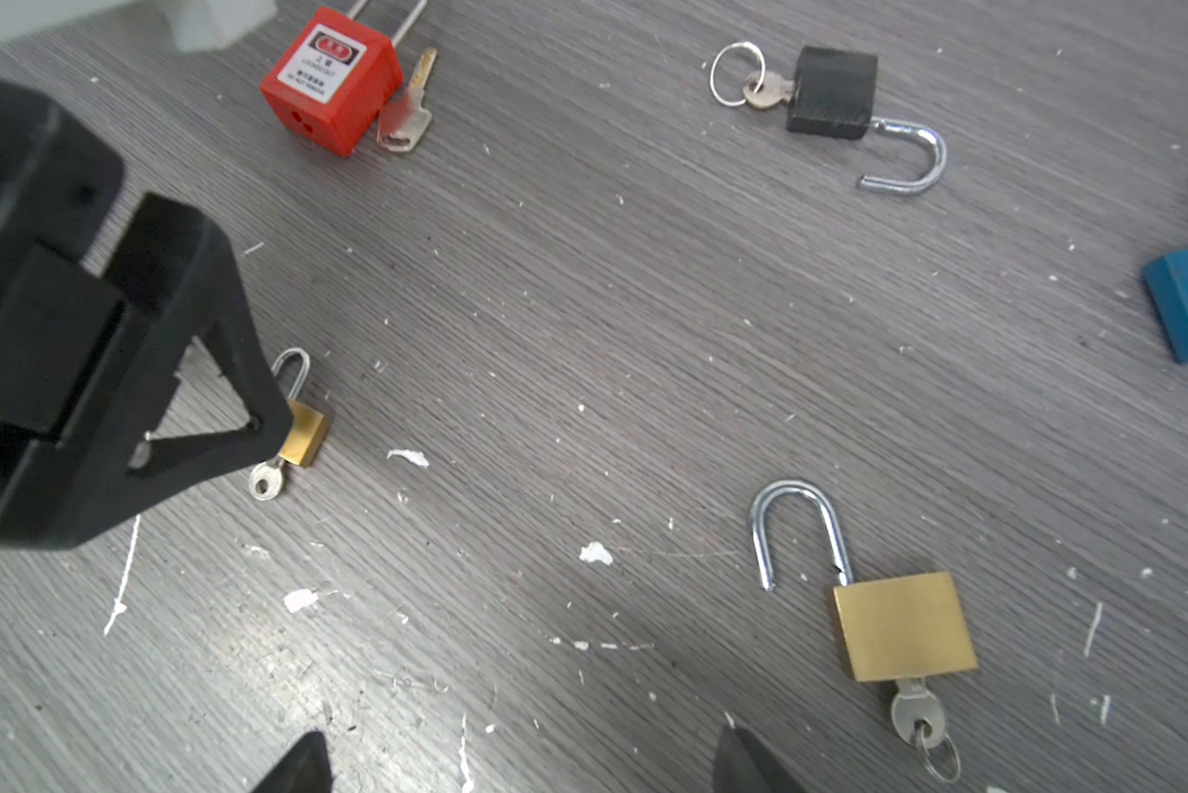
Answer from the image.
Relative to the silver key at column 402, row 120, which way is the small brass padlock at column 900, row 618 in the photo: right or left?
Right
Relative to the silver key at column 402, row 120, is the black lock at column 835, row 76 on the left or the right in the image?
Right
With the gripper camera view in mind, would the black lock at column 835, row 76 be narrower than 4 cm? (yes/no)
Yes
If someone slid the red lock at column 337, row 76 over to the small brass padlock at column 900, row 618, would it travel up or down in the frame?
Down
